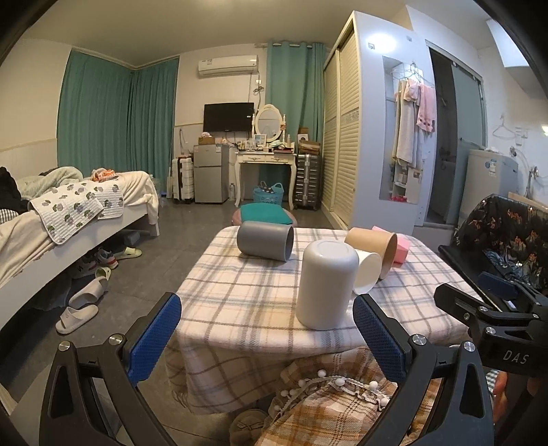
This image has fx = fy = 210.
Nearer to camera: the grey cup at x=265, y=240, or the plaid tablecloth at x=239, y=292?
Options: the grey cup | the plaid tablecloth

the plaid tablecloth

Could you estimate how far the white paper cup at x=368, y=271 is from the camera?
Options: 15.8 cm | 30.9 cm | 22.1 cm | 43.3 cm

30.9 cm

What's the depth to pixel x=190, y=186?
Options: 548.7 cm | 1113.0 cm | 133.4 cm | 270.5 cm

270.5 cm

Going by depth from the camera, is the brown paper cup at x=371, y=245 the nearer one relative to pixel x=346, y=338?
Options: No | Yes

No

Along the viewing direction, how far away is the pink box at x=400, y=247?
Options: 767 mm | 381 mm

381 mm

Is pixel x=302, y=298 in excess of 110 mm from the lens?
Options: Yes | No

Yes

